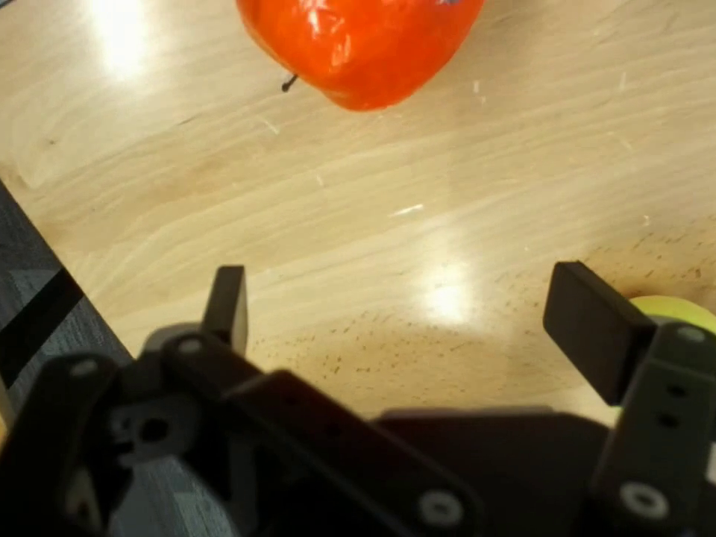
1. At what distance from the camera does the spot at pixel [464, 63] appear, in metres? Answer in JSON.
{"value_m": 0.230}
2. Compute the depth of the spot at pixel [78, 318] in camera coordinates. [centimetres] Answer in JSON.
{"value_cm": 149.1}
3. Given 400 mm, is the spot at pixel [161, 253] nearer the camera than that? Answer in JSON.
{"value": true}
